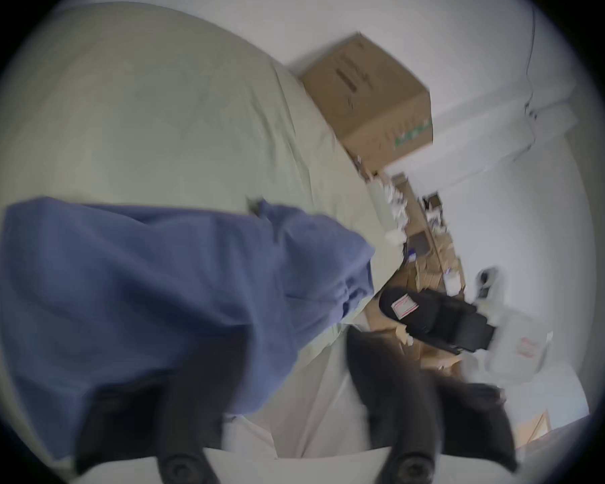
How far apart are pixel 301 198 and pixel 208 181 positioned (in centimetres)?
16.1

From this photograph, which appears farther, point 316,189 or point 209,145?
point 316,189

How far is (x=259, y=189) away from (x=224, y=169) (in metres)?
0.05

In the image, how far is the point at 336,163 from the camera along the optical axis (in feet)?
1.83

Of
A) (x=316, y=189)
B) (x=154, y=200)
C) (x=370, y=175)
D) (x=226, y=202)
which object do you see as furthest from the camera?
(x=370, y=175)

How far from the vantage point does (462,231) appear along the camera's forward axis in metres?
2.27

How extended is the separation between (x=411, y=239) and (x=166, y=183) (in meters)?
2.83

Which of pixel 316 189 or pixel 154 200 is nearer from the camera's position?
pixel 154 200

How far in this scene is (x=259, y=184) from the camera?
235 millimetres

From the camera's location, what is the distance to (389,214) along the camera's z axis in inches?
30.40

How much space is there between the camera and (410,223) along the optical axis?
1659 millimetres

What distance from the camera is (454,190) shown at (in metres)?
2.31

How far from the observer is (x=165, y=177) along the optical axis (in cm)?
13.6

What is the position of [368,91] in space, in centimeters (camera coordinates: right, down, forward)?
(31.3, -70.1, 68.1)

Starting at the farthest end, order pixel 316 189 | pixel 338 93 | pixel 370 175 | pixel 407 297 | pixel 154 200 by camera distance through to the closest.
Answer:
pixel 370 175, pixel 338 93, pixel 316 189, pixel 407 297, pixel 154 200

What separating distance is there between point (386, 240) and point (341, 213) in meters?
0.45

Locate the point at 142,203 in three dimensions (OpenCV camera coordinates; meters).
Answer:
(-0.125, -0.032, 0.114)

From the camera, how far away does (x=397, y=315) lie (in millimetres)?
163

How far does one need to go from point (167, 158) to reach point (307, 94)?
996mm

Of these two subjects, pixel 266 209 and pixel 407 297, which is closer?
pixel 407 297

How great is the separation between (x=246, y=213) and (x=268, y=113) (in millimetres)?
273

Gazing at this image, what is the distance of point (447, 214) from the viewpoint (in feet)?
7.83

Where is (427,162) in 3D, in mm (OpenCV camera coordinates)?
(1977, -1273, 2451)
